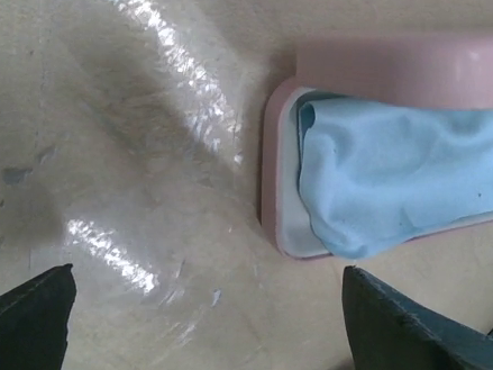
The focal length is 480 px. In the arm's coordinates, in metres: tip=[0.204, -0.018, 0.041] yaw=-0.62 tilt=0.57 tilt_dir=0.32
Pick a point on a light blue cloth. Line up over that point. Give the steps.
Light blue cloth: at (409, 169)
Spot straight below the gripper: (178, 230)
Offset right in the image ≈ 0.091 m
Offset up in the image ≈ 0.017 m
Image right, in the arm's axes = (cos(yaw), sin(yaw)) = (cos(-0.62), sin(-0.62)) = (0.814, -0.581)
Image up, in the arm's axes = (-sin(yaw), cos(yaw)) = (0.581, 0.814)
Move = offset right * image right + offset up * image up = 0.091 * (0.814, -0.581) + 0.017 * (0.581, 0.814) = (0.084, -0.039) m
Target = tip + move = (0.204, -0.018) + (0.084, -0.039) = (0.288, -0.057) m
Length of the move = sqrt(0.084^2 + (-0.039)^2) = 0.093 m
Lined up already (within 0.02 m)? 0.093 >= 0.02, so no
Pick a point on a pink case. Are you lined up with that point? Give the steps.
Pink case: at (452, 71)
Spot straight below the gripper: (178, 230)
Offset right in the image ≈ 0.034 m
Offset up in the image ≈ 0.066 m
Image right, in the arm's axes = (cos(yaw), sin(yaw)) = (cos(-0.62), sin(-0.62)) = (0.814, -0.581)
Image up, in the arm's axes = (-sin(yaw), cos(yaw)) = (0.581, 0.814)
Move = offset right * image right + offset up * image up = 0.034 * (0.814, -0.581) + 0.066 * (0.581, 0.814) = (0.066, 0.034) m
Target = tip + move = (0.204, -0.018) + (0.066, 0.034) = (0.270, 0.016) m
Length of the move = sqrt(0.066^2 + 0.034^2) = 0.074 m
Lined up (within 0.02 m)? 0.074 >= 0.02, so no
